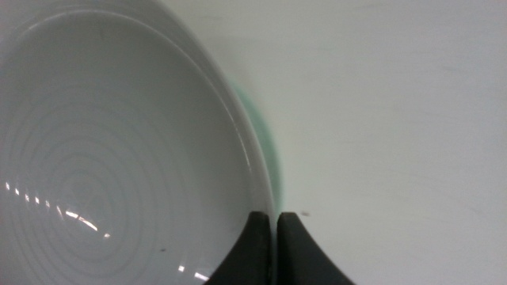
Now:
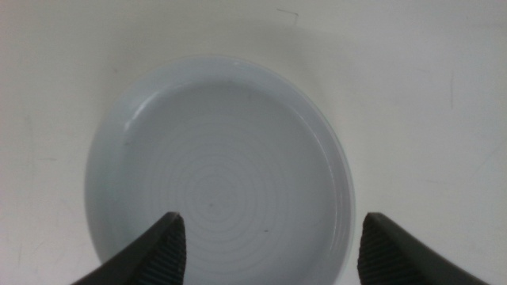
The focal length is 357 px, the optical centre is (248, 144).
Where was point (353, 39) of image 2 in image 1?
[265, 39]
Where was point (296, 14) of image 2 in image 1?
[219, 26]
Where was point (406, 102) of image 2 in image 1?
[311, 84]
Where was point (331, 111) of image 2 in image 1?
[254, 99]
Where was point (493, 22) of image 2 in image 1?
[368, 12]
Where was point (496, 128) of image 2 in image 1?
[382, 94]
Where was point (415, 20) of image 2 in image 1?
[310, 18]
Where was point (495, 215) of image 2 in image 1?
[393, 166]
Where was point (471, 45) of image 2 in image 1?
[354, 32]
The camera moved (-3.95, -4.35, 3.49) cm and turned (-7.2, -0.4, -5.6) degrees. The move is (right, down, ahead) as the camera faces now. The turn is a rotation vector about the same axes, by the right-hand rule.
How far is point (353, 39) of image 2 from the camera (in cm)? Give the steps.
Same point in image 1: (265, 39)
Lens distortion: small
With the camera's turn undone = (265, 39) rotated by (7.2, 0.4, 5.6) degrees = (281, -9)
Shift in x = 281 − 353 = -72 px
Pixels from centre = 281 − 248 = 33 px
Depth = (focal length × move right − pixels from centre × move ahead) ÷ shift = (357 × (-3.95) − 33 × 3.49) ÷ (-72) = (-1410.15 − 115.17) ÷ (-72) = -1525.32 ÷ (-72) = 21.2 cm
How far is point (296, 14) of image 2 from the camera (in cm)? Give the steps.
Same point in image 1: (219, 26)
Lens distortion: small
With the camera's turn undone = (219, 26) rotated by (7.2, 0.4, 5.6) degrees = (235, -28)
Shift in x = 235 − 296 = -61 px
Pixels from centre = 235 − 248 = -13 px
Depth = (focal length × move right − pixels from centre × move ahead) ÷ shift = (357 × (-3.95) − (-13) × 3.49) ÷ (-61) = (-1410.15 − (-45.37)) ÷ (-61) = -1364.78 ÷ (-61) = 22.4 cm
